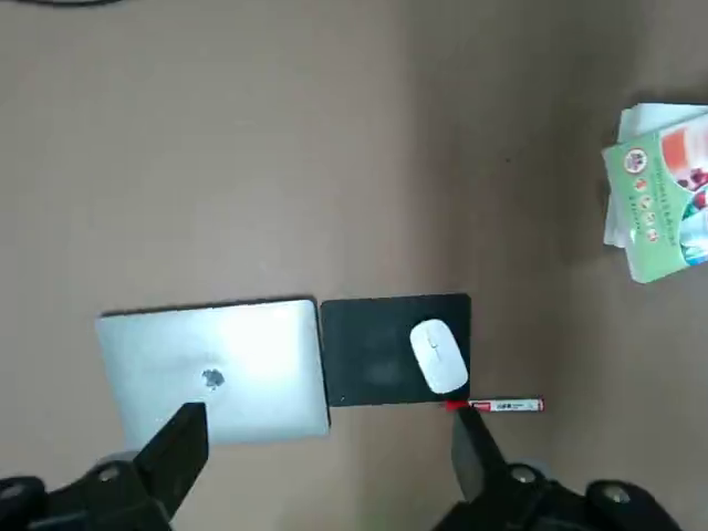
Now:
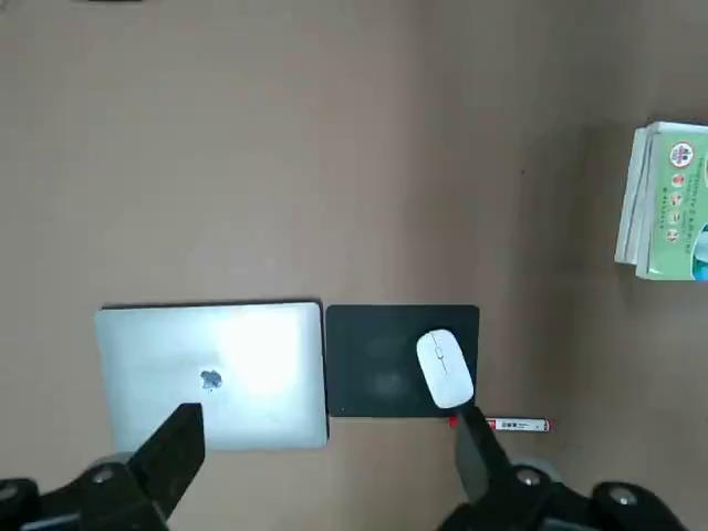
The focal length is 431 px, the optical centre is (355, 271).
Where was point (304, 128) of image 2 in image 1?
[289, 127]
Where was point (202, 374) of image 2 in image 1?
[204, 373]
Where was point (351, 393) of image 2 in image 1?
[350, 383]
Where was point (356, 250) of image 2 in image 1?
[347, 246]
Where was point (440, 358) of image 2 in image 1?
[434, 347]
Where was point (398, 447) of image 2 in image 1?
[398, 432]
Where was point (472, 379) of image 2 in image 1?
[467, 366]
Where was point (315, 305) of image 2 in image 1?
[310, 303]
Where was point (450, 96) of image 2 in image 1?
[434, 87]
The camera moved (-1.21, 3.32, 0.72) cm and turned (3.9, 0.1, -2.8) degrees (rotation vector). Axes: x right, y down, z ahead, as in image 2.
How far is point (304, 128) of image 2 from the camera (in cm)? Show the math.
Same point in image 1: (289, 127)
Lens distortion: small
Corrected for the turn = (289, 127) rotated by (-3.9, -0.1, 2.8) degrees = (296, 156)
Disparity in y = 156 - 128 = 28 px
Pixels from centre = 156 - 271 = -115 px
Depth = (focal length × move down - pixels from centre × move ahead) / disparity = (431 × 3.32 - (-115) × 0.72) / 28 = (1430.92 - (-82.8)) / 28 = 1513.72 / 28 = 54.1 cm
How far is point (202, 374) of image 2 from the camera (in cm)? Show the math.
Same point in image 1: (204, 373)
Lens distortion: small
Corrected for the turn = (204, 373) rotated by (-3.9, -0.1, 2.8) degrees = (195, 397)
Disparity in y = 397 - 374 = 23 px
Pixels from centre = 397 - 271 = 126 px
Depth = (focal length × move down - pixels from centre × move ahead) / disparity = (431 × 3.32 - 126 × 0.72) / 23 = (1430.92 - 90.72) / 23 = 1340.2 / 23 = 58.3 cm
